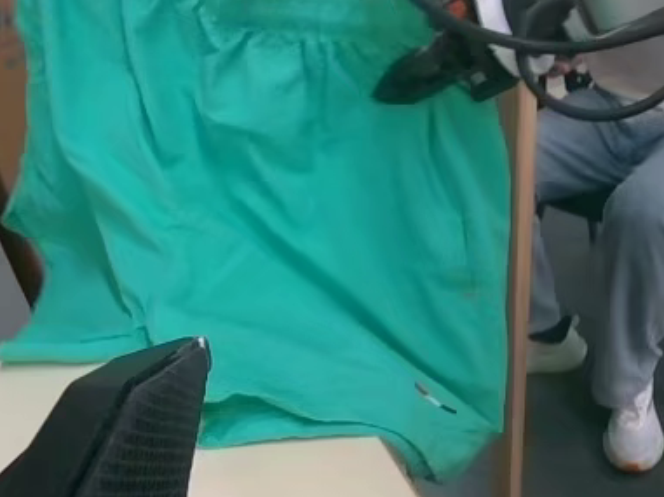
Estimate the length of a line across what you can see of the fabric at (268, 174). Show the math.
Physical span ≈ 32.2 cm
Endpoints: (23, 160), (508, 188)
Span in the image = √((508 − 23)² + (188 − 160)²) = 486 px
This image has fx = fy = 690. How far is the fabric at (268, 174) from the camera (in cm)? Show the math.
Depth = focal length × physical span / span in the image = 690 × 32.2 / 486 = 45.7 cm
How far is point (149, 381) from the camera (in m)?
0.080
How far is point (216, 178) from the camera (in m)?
0.448
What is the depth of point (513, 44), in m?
0.324
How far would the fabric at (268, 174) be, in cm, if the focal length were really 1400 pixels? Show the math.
Depth = focal length × physical span / span in the image = 1400 × 32.2 / 486 = 92.8 cm
